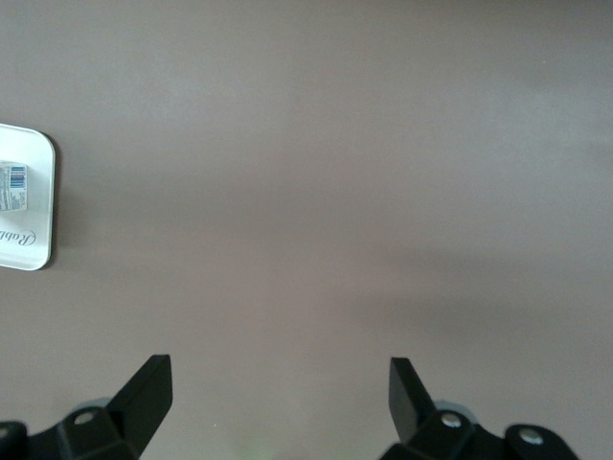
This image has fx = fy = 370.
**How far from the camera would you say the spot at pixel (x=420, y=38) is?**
519 mm.

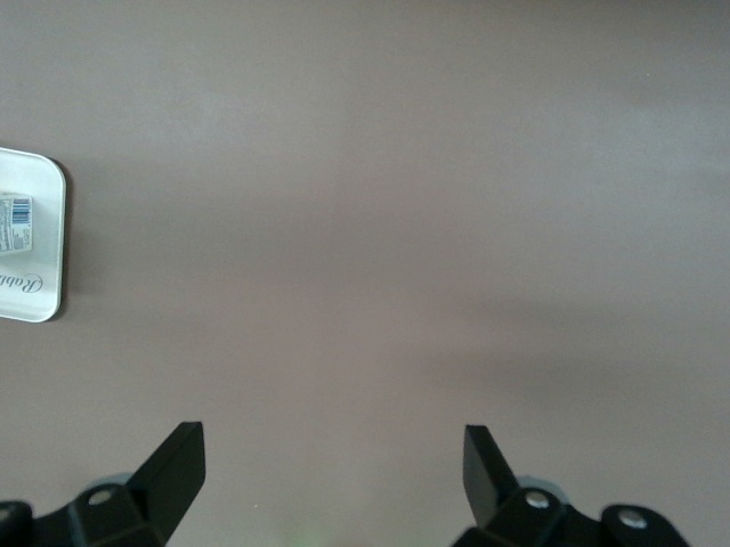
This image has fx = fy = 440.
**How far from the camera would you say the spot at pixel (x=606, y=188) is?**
551 mm.

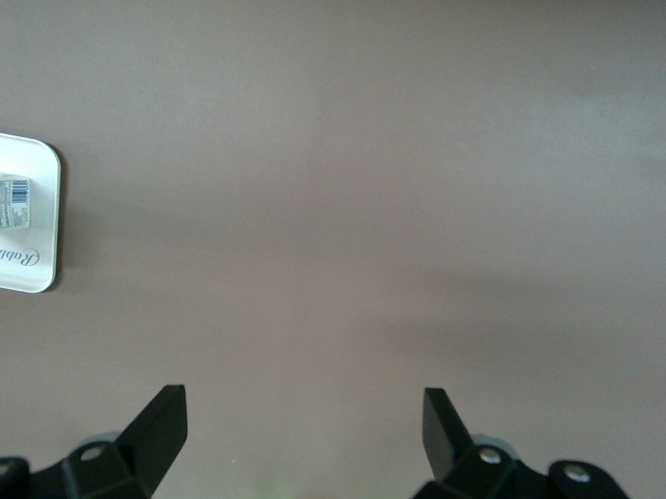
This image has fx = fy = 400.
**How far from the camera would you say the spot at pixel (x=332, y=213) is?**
565 mm.

